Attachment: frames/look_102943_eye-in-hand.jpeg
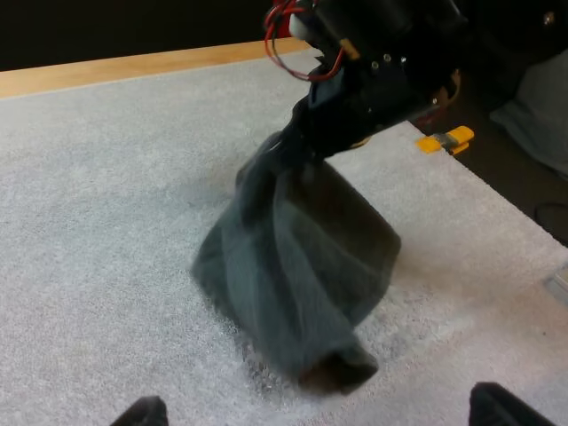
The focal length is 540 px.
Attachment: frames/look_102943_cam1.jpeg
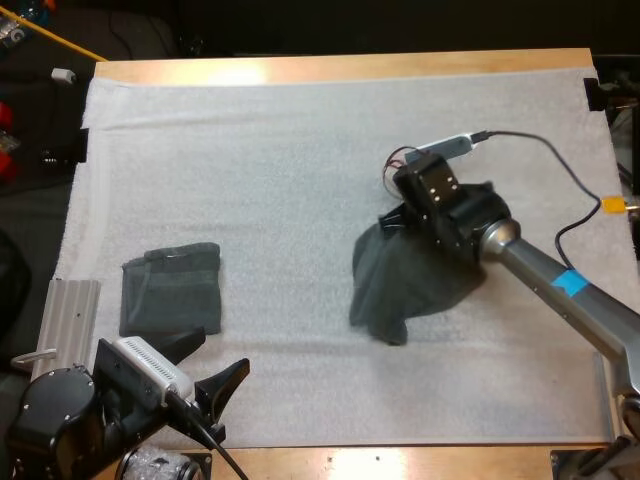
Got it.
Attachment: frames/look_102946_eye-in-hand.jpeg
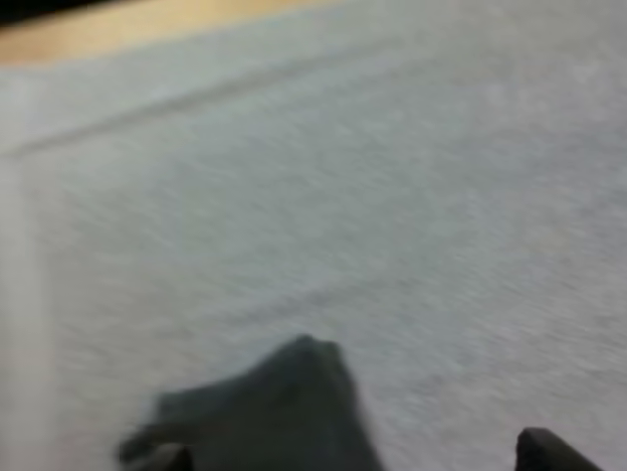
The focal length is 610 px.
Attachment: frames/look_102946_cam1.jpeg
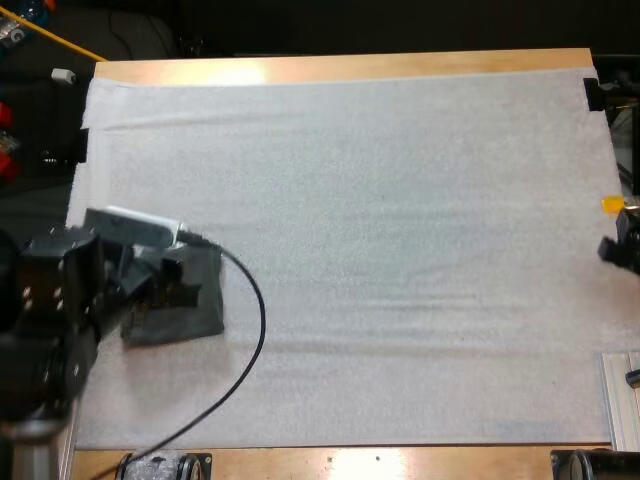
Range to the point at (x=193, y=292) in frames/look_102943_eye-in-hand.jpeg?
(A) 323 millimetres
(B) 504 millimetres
B
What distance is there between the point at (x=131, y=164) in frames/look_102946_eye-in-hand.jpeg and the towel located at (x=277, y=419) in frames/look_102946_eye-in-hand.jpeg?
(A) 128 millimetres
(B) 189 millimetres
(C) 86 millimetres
B
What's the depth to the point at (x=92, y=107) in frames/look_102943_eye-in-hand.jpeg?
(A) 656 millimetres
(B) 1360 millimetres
A
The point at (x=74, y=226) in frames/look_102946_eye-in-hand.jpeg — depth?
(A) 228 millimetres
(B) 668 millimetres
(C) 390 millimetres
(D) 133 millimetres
C
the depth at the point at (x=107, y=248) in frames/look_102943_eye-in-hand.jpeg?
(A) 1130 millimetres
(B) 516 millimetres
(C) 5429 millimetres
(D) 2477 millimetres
B
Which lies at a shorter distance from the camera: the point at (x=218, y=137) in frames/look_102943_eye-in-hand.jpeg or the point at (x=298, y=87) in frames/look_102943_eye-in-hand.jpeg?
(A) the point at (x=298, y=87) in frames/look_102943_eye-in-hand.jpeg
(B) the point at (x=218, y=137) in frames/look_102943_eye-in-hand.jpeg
B
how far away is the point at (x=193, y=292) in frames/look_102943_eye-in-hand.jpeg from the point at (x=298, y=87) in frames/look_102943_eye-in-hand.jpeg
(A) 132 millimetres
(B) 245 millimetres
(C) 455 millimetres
C
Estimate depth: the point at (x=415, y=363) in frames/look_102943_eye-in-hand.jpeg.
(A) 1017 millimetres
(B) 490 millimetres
B
